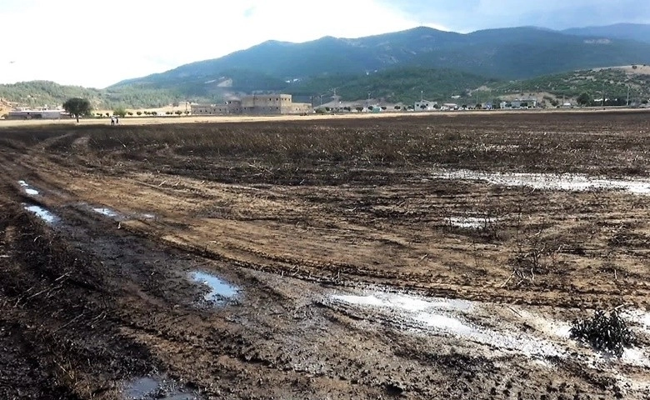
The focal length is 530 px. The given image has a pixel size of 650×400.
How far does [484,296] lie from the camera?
691cm

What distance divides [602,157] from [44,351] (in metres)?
21.4

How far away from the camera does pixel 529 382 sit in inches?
190

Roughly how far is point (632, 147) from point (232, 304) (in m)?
23.9

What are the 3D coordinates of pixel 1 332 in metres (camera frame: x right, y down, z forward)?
(-3.69, 1.50, 6.02)

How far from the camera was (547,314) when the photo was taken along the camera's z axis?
20.6 ft

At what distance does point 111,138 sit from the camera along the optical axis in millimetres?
39156

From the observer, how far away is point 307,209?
1291cm

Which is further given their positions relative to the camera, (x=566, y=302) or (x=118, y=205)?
(x=118, y=205)

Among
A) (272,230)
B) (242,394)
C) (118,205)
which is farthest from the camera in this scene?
(118,205)

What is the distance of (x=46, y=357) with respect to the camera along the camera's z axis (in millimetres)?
5383

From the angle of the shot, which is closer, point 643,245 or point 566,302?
point 566,302

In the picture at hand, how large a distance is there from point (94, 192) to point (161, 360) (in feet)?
39.7

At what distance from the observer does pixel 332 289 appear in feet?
24.2

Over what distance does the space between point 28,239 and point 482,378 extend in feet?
29.4

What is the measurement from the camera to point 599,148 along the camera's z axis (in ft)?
80.7

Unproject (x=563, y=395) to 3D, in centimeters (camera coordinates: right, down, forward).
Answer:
(208, 170, 461)

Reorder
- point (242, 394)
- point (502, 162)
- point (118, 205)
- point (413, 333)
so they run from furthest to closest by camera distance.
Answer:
point (502, 162), point (118, 205), point (413, 333), point (242, 394)

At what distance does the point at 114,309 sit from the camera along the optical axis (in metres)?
6.68

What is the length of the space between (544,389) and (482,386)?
536 mm

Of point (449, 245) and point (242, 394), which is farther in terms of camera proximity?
point (449, 245)

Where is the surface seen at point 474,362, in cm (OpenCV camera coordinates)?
(148, 161, 524)

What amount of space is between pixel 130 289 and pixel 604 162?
59.9ft
